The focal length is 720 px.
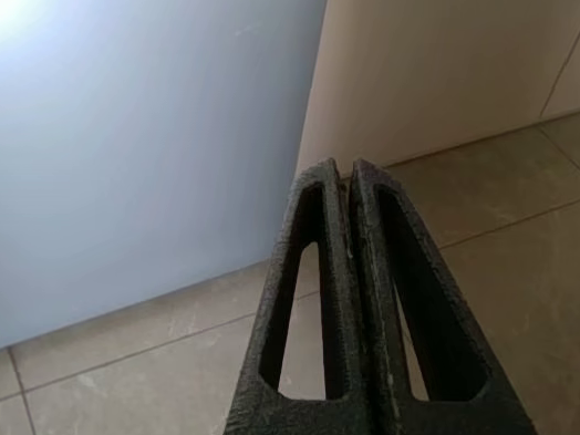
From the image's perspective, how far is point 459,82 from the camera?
4.242 feet

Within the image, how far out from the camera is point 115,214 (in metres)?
1.00

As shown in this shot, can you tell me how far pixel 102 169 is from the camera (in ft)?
3.04

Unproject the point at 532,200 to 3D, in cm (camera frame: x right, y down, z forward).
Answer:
(49.6, -3.6, 147.6)

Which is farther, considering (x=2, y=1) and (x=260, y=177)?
(x=260, y=177)

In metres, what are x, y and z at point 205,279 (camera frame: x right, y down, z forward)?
(-0.149, 0.106, 1.256)

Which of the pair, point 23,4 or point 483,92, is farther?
point 483,92

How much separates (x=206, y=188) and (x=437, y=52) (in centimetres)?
46.3

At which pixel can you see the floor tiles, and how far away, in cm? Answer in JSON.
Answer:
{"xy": [569, 247], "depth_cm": 140.7}

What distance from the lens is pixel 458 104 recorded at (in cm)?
134.0

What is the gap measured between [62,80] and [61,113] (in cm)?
4.8

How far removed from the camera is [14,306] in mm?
1036

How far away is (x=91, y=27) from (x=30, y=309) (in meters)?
0.47

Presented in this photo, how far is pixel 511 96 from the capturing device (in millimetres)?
1400

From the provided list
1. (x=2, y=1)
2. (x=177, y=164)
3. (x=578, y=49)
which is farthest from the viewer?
(x=578, y=49)

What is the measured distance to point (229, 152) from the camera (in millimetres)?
1020

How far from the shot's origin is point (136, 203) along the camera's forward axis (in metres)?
1.00

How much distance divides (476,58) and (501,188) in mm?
331
